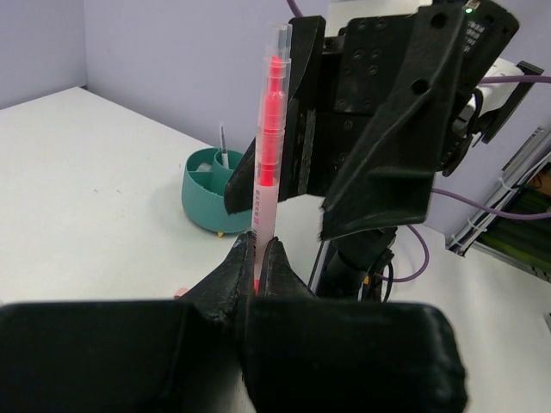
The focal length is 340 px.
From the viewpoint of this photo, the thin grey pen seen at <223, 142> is 56.8 centimeters away.
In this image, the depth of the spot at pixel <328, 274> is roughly 56.2 centimeters.
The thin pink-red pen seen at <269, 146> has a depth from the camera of 12.0 centimeters.
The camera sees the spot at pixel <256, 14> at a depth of 66.4 centimeters.
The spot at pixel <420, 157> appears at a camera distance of 15.9 centimeters.
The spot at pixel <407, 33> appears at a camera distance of 17.0 centimeters.
